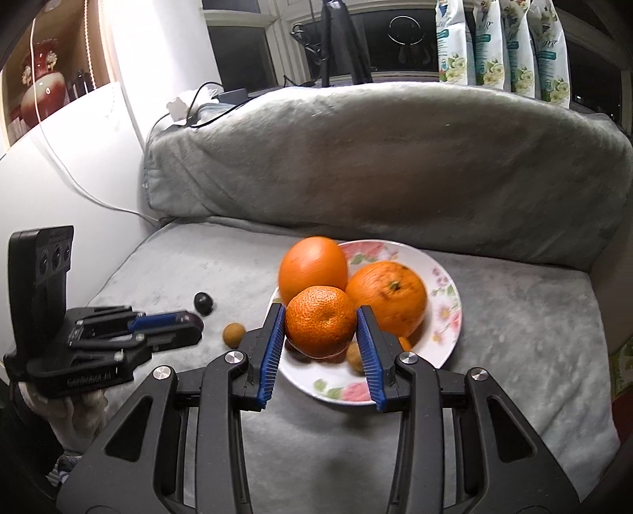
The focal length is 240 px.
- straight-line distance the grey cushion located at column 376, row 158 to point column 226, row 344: 25.2 cm
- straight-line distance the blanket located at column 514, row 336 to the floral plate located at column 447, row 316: 8.5 cm
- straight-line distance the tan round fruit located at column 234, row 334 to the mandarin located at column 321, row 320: 16.0 cm
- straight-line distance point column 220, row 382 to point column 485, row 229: 29.2 cm
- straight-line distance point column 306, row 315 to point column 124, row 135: 58.8 cm
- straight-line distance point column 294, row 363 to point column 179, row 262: 30.4 cm
